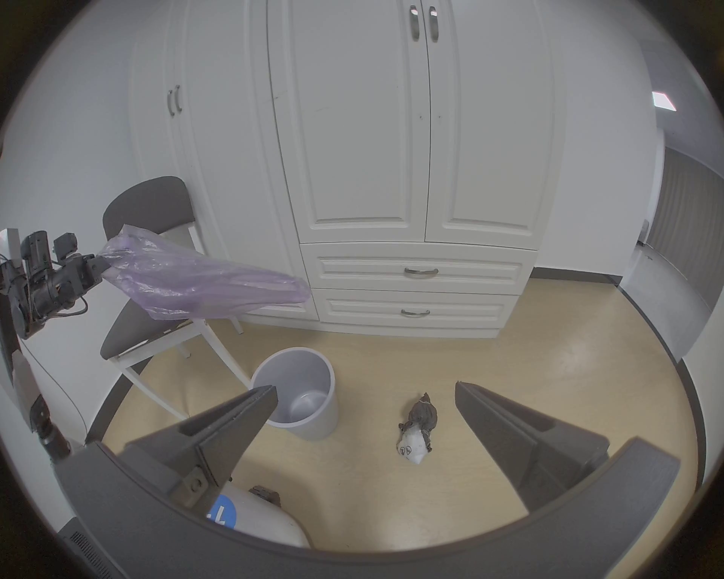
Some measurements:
Comparing the spot at pixel x=450, y=454 with the spot at pixel x=398, y=327, the nearer to the camera is the spot at pixel x=450, y=454.
From the viewpoint of this photo, the spot at pixel x=503, y=220 is 47.7 centimetres away.
From the viewpoint of this photo, the spot at pixel x=375, y=193 is 49.9 centimetres away.
Measured from the camera, the spot at pixel x=257, y=172 is 49.0 centimetres away.
From the lens, the spot at pixel x=335, y=425 is about 55.1 centimetres away.
By my estimate, the spot at pixel x=283, y=202 is 54.4 centimetres from the camera.
The spot at pixel x=398, y=327 and the spot at pixel x=503, y=220 sit about 55.1 centimetres from each other.
